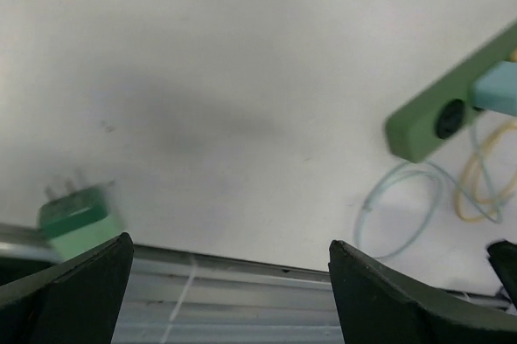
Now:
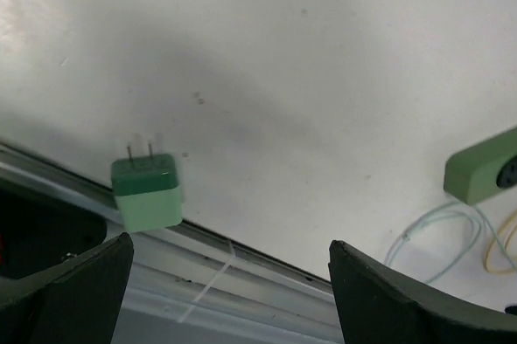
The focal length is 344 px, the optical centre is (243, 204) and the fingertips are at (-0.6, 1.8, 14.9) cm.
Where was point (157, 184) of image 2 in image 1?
[89, 218]
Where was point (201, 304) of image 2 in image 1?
[179, 321]
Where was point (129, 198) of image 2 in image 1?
[61, 237]
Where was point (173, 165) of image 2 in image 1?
[102, 195]
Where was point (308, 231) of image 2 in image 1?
[265, 226]
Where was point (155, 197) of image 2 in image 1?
[89, 230]
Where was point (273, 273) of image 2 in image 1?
[244, 274]
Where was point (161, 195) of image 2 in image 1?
[96, 226]
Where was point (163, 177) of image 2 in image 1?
[93, 209]
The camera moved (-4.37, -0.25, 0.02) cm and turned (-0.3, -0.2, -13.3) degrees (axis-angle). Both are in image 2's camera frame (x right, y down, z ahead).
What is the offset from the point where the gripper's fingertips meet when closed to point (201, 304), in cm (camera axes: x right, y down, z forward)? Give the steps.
Match in image 1: (179, 321)
Lens distortion: small
Without the rotation = (179, 321) rotated by (0.3, 0.2, 13.3) degrees = (155, 301)
Disparity in x = 155 - 201 = -46 px
Pixels from centre = 155 - 243 = -88 px
Depth = (focal length * move right - pixels from centre * move ahead) / disparity = (344 * (-4.37) - (-88) * 0.02) / (-46) = (-1503.28 - (-1.76)) / (-46) = -1501.52 / (-46) = 32.6 cm
Right of the camera = (x - centre x) * depth / focal length = (201 - 243) * 32.6 / 344 = -4.0 cm
Down from the camera = (y - centre y) * depth / focal length = (304 - 204) * 32.6 / 344 = 9.5 cm
From the fingertips = (right, down, depth) - fingertips = (-4.0, 9.5, 32.6) - (-0.6, 1.8, 14.9) = (-3.4, 7.7, 17.7) cm
Would the fingertips close on that exact spot? no
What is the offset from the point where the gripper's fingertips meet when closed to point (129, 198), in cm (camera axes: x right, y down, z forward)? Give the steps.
Match in image 1: (61, 237)
Lens distortion: small
Without the rotation = (61, 237) rotated by (0.3, 0.2, 13.3) degrees = (60, 193)
Disparity in x = 60 - 129 = -69 px
Pixels from centre = 60 - 243 = -183 px
Depth = (focal length * move right - pixels from centre * move ahead) / disparity = (344 * (-4.37) - (-183) * 0.02) / (-69) = (-1503.28 - (-3.66)) / (-69) = -1499.62 / (-69) = 21.7 cm
Right of the camera = (x - centre x) * depth / focal length = (129 - 243) * 21.7 / 344 = -7.2 cm
Down from the camera = (y - centre y) * depth / focal length = (198 - 204) * 21.7 / 344 = -0.4 cm
From the fingertips = (right, down, depth) - fingertips = (-7.2, -0.4, 21.7) - (-0.6, 1.8, 14.9) = (-6.6, -2.2, 6.8) cm
Would the fingertips close on that exact spot? no
